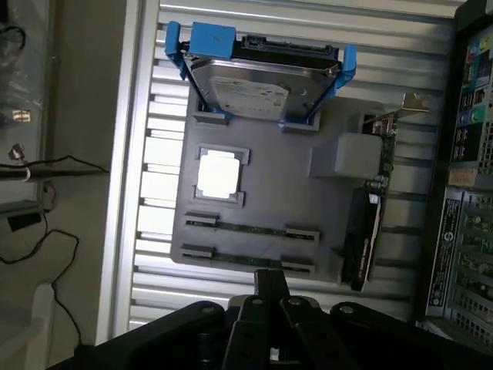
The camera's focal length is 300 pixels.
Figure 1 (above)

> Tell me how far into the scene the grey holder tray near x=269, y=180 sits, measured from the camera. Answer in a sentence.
From the lens, the grey holder tray near x=269, y=180 is about 0.337 meters away.
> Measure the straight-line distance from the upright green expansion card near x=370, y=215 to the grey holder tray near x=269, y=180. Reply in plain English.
Straight-line distance, the upright green expansion card near x=370, y=215 to the grey holder tray near x=269, y=180: 0.114 meters.
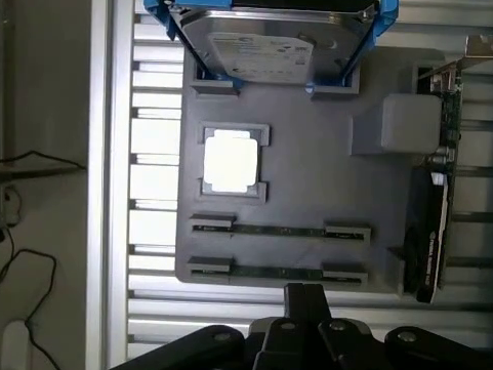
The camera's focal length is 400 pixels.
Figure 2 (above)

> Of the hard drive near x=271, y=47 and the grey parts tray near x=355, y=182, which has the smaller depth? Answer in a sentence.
Between the grey parts tray near x=355, y=182 and the hard drive near x=271, y=47, the nearer to the camera turns out to be the hard drive.
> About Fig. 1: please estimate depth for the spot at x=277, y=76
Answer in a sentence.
Measured from the camera, the spot at x=277, y=76 is 0.200 meters away.
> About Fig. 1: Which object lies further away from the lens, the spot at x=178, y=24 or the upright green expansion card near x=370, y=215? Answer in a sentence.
Out of the spot at x=178, y=24 and the upright green expansion card near x=370, y=215, the one further from the camera is the upright green expansion card near x=370, y=215.
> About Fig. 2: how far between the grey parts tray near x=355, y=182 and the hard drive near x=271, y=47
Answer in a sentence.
The distance separating the grey parts tray near x=355, y=182 and the hard drive near x=271, y=47 is roughly 0.147 meters.
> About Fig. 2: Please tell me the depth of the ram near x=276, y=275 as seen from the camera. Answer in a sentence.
Judging by eye, the ram near x=276, y=275 is 0.338 meters from the camera.
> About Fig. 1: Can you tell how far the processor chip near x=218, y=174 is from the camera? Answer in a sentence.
The camera is separated from the processor chip near x=218, y=174 by 0.324 meters.
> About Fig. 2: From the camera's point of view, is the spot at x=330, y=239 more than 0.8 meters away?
no
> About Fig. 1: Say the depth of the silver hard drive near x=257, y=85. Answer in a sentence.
The distance between the lens and the silver hard drive near x=257, y=85 is 0.219 meters.
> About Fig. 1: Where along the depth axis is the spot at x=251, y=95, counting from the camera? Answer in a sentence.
The range from the camera to the spot at x=251, y=95 is 0.246 meters.
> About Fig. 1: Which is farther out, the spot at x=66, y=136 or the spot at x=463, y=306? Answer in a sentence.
Comparing the spot at x=66, y=136 with the spot at x=463, y=306, the object at greater depth is the spot at x=66, y=136.
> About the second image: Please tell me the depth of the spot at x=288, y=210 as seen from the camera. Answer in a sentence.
The photo places the spot at x=288, y=210 at a depth of 0.337 meters.
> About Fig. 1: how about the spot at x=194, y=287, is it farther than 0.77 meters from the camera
no
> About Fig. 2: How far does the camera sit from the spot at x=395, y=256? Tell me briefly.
The camera depth at the spot at x=395, y=256 is 0.305 meters.
